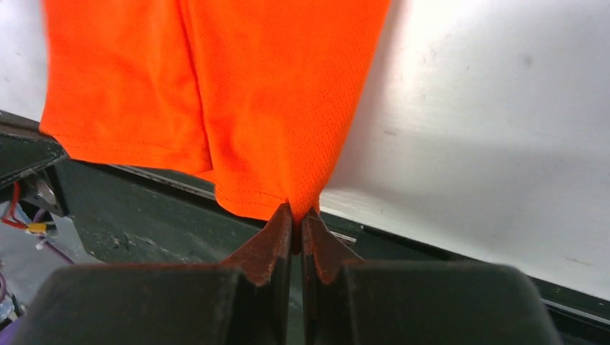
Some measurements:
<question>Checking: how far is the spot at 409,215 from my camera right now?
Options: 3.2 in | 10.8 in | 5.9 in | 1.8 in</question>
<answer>5.9 in</answer>
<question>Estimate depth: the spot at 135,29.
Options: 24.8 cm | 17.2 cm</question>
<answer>17.2 cm</answer>
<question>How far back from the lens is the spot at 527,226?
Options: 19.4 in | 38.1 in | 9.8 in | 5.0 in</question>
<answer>5.0 in</answer>
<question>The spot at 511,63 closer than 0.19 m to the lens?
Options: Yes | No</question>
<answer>Yes</answer>
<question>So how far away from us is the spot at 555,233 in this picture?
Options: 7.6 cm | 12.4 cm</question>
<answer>12.4 cm</answer>
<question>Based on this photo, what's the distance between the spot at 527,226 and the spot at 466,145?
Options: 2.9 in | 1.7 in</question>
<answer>1.7 in</answer>
